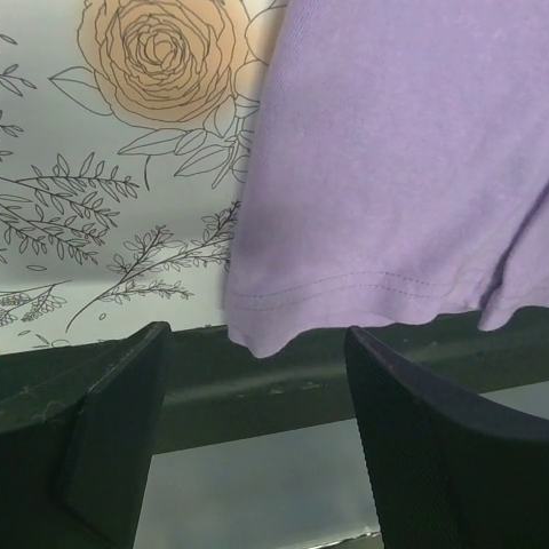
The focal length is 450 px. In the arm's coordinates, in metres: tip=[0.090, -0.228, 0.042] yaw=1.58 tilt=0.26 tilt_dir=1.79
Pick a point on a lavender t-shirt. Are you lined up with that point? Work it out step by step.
Lavender t-shirt: at (440, 168)
Spot straight below the gripper: (236, 276)
Error right in the picture ≈ 0.074 m
Error up in the picture ≈ 0.033 m
Picture right, in the arm's axes = (cos(yaw), sin(yaw)) = (cos(1.58), sin(1.58)) = (-0.009, 1.000)
Picture up, in the arm's axes = (-sin(yaw), cos(yaw)) = (-1.000, -0.009)
Move = error right × picture right + error up × picture up = 0.074 × (-0.009, 1.000) + 0.033 × (-1.000, -0.009) = (-0.034, 0.074) m
Goal = tip + move = (0.090, -0.228) + (-0.034, 0.074) = (0.056, -0.154) m
Distance to move = √((-0.034)² + 0.074²) = 0.081 m
Lined up (within 0.02 m)? 0.081 ≥ 0.02, so no
